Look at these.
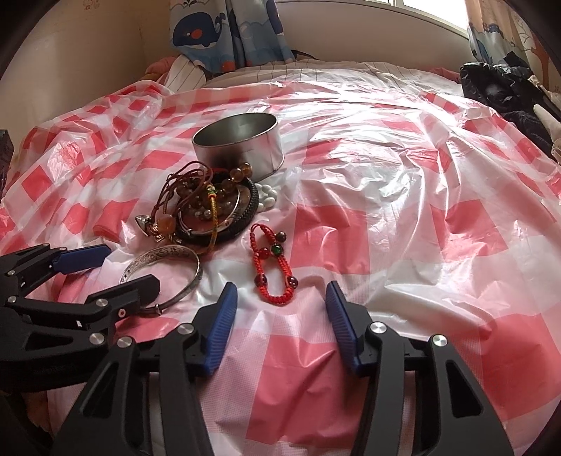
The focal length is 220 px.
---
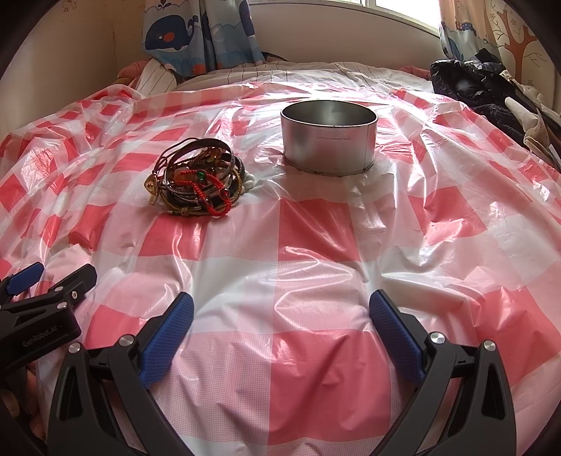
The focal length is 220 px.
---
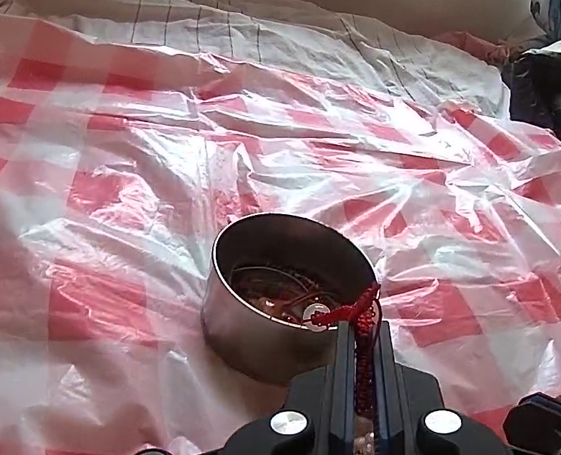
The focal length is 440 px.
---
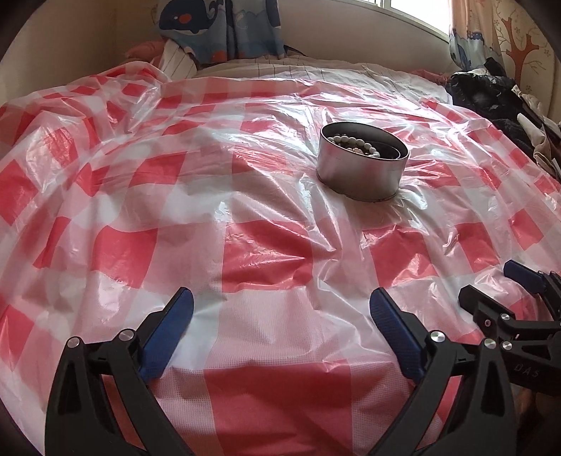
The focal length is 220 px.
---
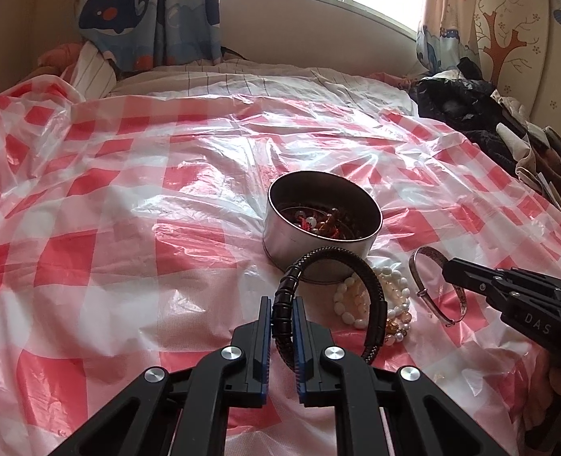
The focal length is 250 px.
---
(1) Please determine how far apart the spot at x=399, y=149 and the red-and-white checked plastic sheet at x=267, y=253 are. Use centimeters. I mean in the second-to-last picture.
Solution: 19.4 cm
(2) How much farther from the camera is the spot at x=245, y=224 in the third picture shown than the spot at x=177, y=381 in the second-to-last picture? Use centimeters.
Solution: 19.8 cm
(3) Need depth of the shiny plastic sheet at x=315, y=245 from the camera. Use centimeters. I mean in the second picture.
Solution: 14.2 cm
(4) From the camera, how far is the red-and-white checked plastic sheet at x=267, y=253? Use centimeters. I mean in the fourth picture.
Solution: 14.1 cm
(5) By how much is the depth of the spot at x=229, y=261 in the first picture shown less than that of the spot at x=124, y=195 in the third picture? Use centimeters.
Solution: 16.5 cm
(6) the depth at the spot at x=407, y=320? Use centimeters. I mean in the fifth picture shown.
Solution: 17.0 cm
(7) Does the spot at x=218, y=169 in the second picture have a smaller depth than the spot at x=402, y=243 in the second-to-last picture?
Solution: Nope
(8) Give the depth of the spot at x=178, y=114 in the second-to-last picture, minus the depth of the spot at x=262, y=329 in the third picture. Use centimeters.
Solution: 13.6 cm
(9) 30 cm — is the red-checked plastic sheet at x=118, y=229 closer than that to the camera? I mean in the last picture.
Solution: Yep
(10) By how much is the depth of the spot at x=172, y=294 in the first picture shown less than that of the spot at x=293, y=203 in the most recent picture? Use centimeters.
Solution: 11.4 cm
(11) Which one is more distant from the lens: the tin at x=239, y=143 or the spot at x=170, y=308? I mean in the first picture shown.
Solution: The tin at x=239, y=143
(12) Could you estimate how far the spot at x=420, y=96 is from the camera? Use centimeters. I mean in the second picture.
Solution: 40.2 cm
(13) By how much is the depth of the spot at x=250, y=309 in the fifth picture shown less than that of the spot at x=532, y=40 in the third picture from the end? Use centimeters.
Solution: 105.5 cm
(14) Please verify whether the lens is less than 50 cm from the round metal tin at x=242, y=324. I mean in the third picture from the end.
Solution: Yep
